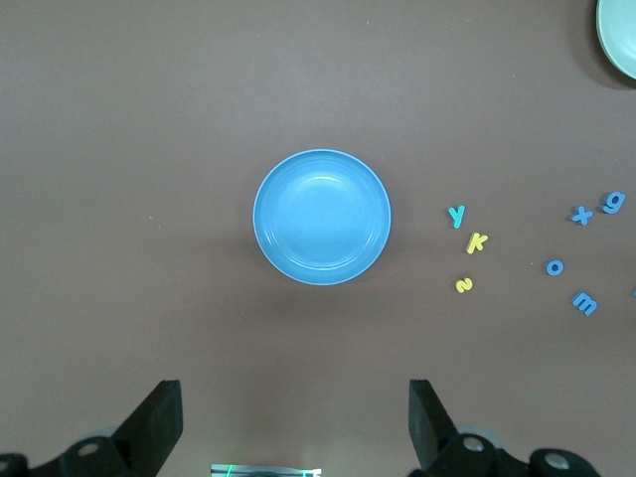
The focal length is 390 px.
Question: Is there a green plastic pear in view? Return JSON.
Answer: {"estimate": false}

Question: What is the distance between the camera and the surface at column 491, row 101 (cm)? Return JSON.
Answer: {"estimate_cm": 54.1}

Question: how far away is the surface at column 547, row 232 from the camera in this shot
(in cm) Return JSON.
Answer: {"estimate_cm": 58.1}

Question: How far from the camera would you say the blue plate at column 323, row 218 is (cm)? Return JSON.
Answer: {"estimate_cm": 56.9}

